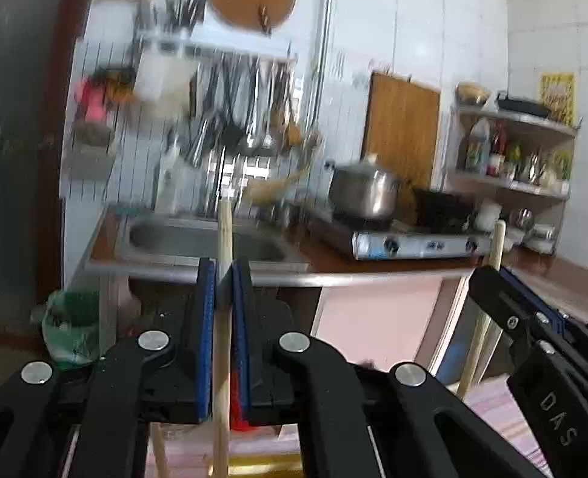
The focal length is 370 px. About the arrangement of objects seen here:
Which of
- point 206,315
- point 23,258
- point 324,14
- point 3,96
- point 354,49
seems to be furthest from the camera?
point 354,49

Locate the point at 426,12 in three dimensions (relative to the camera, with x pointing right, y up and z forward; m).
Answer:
(0.723, 1.078, 1.552)

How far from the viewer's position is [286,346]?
0.268 ft

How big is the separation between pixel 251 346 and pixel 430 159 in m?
1.843

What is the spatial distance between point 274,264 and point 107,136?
0.669 meters

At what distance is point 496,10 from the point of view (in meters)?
1.746

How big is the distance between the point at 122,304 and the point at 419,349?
1.105m

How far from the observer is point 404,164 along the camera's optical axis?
1.683 meters

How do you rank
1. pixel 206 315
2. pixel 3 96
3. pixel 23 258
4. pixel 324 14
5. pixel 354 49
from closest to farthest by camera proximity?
pixel 206 315, pixel 3 96, pixel 23 258, pixel 324 14, pixel 354 49

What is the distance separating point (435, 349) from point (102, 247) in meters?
1.220

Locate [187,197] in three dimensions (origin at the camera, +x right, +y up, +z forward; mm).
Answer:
(-389, 149, 1323)

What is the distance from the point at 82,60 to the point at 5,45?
341mm

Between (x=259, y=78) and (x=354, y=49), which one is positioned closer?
(x=259, y=78)

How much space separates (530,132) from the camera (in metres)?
1.643

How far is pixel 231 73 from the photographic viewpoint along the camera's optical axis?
1.235 m

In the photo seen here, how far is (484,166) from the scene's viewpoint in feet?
5.516

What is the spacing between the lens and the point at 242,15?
122.4 cm

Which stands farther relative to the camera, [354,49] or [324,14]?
[354,49]

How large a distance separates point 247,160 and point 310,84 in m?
0.406

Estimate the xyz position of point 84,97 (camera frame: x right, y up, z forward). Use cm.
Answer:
(-72.2, 48.2, 108.7)

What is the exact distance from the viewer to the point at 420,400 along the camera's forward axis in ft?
0.224

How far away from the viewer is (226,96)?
1245 mm

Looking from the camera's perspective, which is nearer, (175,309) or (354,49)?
(175,309)
